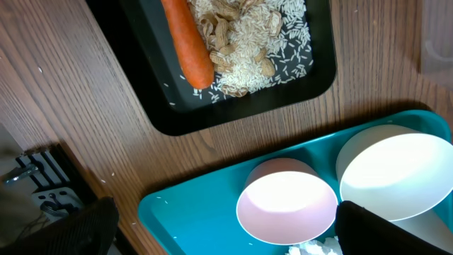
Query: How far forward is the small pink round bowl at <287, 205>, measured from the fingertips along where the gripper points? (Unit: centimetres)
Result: 17.2 centimetres
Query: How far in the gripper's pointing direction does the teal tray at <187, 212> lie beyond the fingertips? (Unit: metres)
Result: 0.186 metres
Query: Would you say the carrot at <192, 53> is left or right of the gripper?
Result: left
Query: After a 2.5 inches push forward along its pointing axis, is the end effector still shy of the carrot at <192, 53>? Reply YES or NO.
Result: YES
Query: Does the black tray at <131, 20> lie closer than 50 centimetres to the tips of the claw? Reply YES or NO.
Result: YES
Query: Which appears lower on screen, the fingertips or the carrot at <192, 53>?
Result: the fingertips
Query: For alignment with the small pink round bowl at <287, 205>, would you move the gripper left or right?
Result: right
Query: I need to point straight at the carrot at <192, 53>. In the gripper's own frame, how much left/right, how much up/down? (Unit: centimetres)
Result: left: 3.2 centimetres, then up: 4.0 centimetres
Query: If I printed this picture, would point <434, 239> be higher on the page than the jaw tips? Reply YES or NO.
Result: NO
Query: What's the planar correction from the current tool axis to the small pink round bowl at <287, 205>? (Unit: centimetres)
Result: right: 8.5 centimetres, then down: 16.8 centimetres
